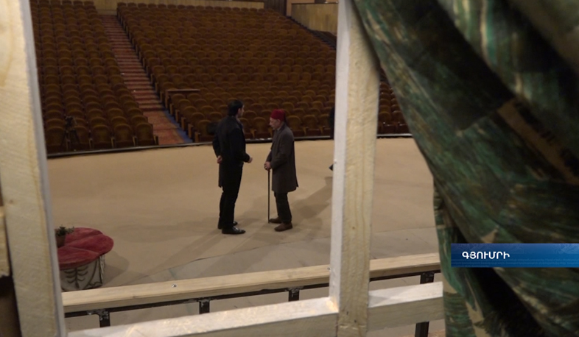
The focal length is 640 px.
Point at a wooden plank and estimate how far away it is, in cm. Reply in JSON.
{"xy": [233, 282], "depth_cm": 497.9}
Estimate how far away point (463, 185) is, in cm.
372.7
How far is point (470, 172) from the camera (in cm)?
371.2
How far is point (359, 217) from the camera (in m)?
4.146
